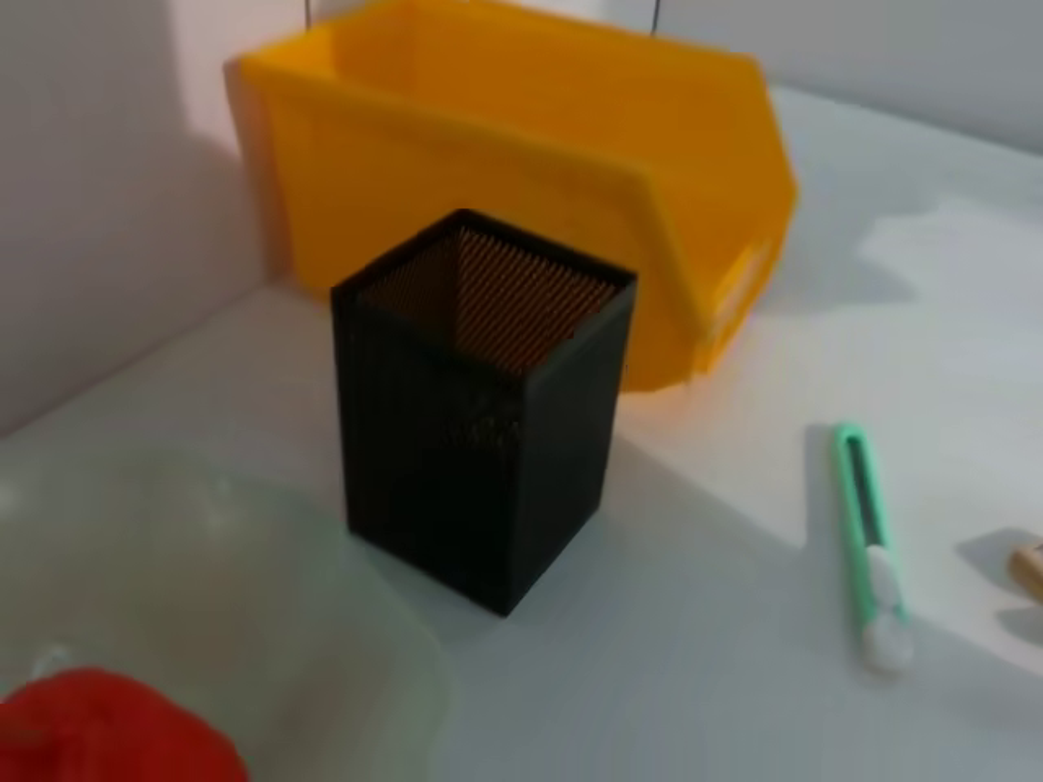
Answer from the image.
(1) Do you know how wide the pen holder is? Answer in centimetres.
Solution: Close to 10.1 cm.
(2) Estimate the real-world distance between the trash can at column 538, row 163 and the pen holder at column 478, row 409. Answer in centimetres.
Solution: Estimated: 12.8 cm.
